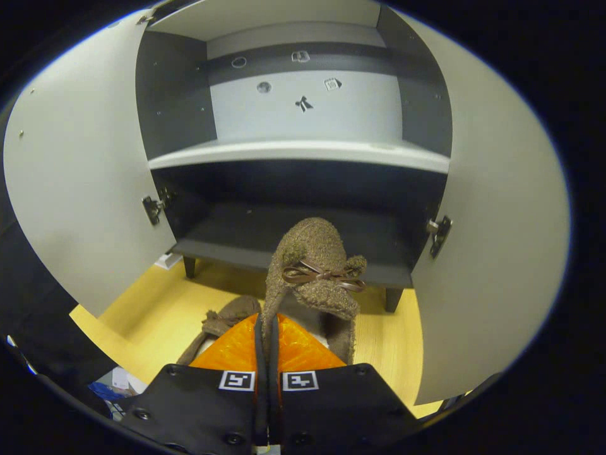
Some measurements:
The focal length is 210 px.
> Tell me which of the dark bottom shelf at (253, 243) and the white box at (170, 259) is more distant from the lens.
the white box
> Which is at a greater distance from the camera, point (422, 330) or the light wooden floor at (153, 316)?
the light wooden floor at (153, 316)
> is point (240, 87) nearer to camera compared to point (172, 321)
no
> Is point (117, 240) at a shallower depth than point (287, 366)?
no
